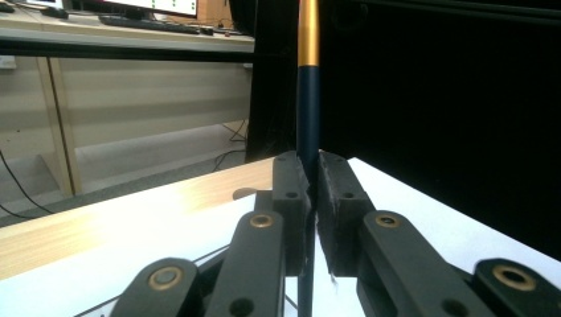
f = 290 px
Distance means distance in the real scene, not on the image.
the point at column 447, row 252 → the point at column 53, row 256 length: 441 mm
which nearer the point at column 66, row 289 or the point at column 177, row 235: the point at column 66, row 289
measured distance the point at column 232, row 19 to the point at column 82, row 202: 1504 mm
